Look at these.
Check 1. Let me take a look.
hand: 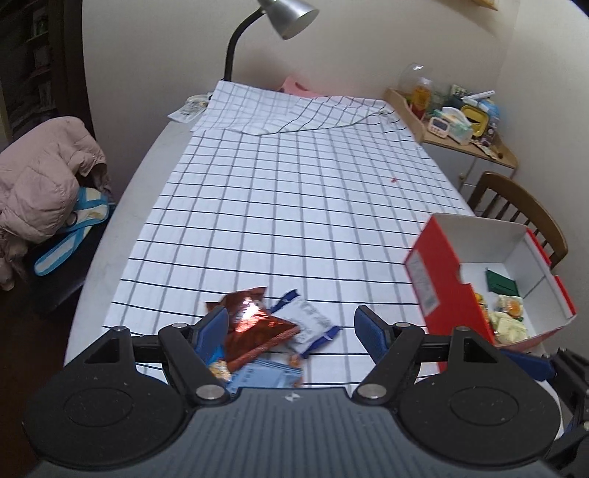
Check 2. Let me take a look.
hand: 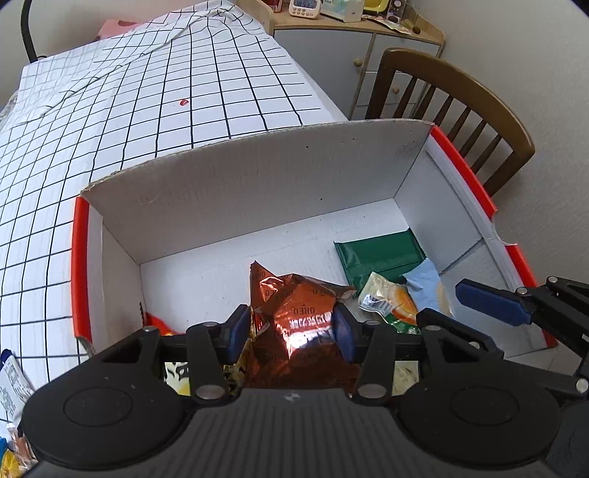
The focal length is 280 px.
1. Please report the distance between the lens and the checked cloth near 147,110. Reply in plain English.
The camera sees the checked cloth near 147,110 at a depth of 33.7 centimeters.
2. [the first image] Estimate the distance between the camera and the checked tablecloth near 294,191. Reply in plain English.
The checked tablecloth near 294,191 lies at roughly 52.3 centimeters from the camera.
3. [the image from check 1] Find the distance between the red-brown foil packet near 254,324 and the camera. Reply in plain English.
Looking through the camera, the red-brown foil packet near 254,324 is about 27.1 centimeters away.
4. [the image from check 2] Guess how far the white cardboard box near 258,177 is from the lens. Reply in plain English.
The distance from the camera to the white cardboard box near 258,177 is 19.5 centimeters.
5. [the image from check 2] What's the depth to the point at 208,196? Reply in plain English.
The depth at the point at 208,196 is 19.2 centimeters.
